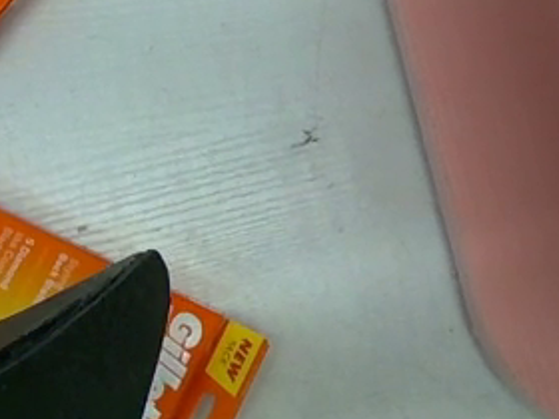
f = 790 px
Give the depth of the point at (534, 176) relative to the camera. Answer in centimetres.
35.0
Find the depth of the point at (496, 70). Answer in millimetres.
354
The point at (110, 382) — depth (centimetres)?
12.7
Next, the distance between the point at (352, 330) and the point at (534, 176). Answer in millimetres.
110
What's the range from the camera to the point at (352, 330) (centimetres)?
36.3
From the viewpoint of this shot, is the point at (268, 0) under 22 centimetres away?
no
